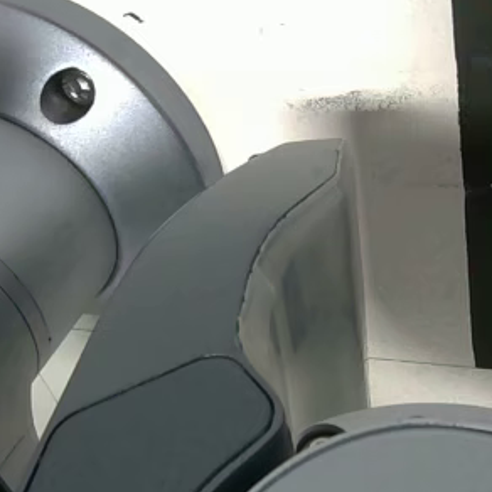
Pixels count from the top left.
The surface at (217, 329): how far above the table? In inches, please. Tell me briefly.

Its height is 3.4 inches.

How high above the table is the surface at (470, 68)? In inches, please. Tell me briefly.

It's 0.0 inches up.

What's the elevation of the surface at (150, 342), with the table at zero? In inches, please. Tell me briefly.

It's 3.5 inches up.

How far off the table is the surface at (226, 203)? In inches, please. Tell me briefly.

Its height is 2.4 inches.

